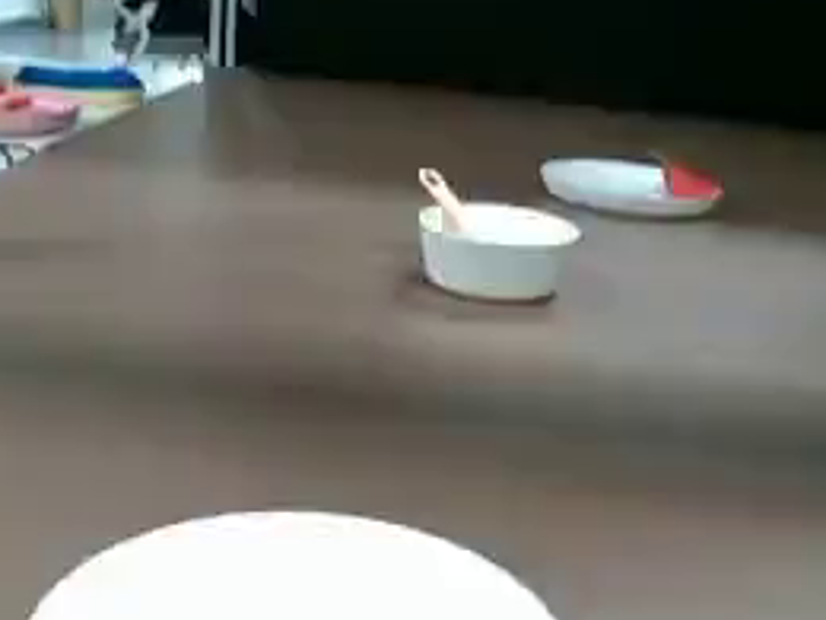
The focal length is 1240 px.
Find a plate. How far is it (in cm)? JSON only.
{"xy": [595, 182], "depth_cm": 124.2}
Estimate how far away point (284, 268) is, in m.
0.914
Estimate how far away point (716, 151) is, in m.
1.594
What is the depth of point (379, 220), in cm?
107.9
